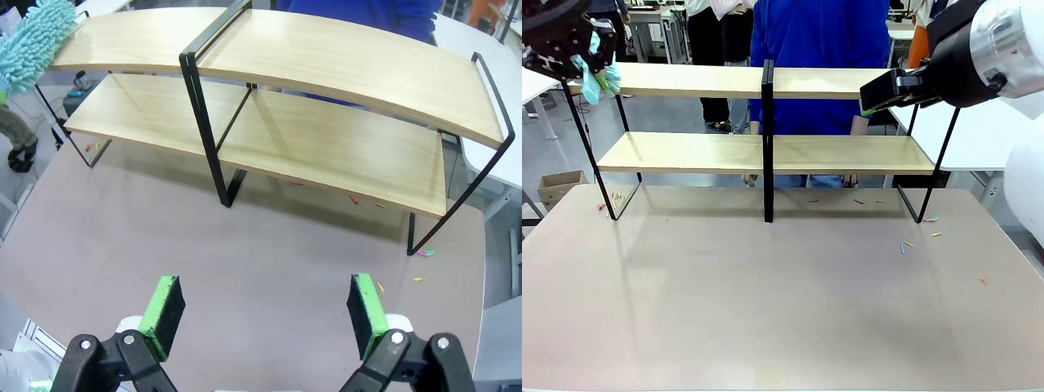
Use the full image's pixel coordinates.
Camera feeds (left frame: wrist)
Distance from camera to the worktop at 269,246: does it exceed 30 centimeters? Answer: Yes.
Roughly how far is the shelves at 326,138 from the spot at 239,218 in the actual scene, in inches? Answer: 9.5 inches.
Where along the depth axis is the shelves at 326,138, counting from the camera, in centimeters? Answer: 49.9 centimeters.
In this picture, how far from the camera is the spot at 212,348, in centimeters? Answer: 48.2 centimeters.
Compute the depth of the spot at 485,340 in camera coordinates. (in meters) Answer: 1.005 meters.
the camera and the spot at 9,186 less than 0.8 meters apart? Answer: No.
